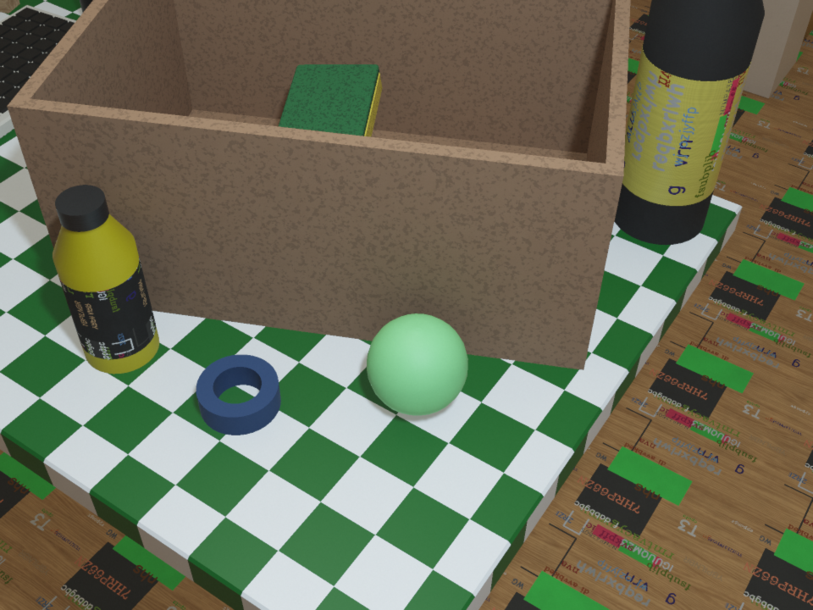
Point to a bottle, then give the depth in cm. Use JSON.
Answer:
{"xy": [103, 283], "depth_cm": 62.9}

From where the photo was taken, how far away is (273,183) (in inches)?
24.56

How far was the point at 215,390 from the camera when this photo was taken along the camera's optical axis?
664 millimetres

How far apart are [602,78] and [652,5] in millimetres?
89

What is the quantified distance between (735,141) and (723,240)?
4.546 feet

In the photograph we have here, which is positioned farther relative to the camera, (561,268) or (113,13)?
(113,13)

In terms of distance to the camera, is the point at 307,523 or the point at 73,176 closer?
the point at 307,523

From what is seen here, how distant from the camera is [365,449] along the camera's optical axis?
644 millimetres

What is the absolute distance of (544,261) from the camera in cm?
62.9

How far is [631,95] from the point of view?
7.273 feet

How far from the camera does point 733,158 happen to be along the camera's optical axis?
2056mm

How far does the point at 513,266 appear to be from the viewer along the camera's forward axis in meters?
0.64

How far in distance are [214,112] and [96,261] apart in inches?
12.70

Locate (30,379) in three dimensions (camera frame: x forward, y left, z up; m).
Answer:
(0.684, 0.259, -0.051)

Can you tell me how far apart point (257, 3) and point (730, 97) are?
0.39 meters

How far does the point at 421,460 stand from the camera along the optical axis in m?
0.64

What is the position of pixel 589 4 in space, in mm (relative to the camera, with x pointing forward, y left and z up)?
(769, -142, 233)
